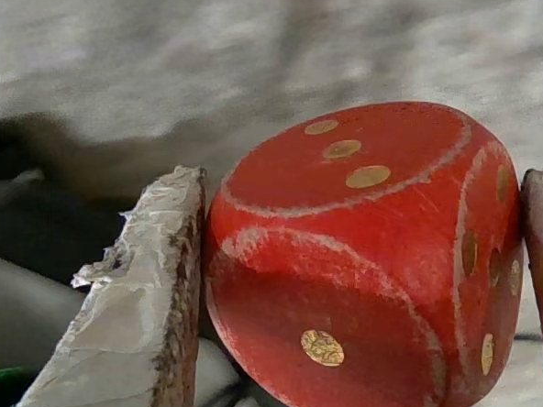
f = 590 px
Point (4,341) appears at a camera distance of 365 millimetres.
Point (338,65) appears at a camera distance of 514 millimetres.
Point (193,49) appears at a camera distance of 524 millimetres.
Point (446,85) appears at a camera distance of 510 millimetres.
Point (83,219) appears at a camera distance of 400 millimetres.
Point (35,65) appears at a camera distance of 549 millimetres.
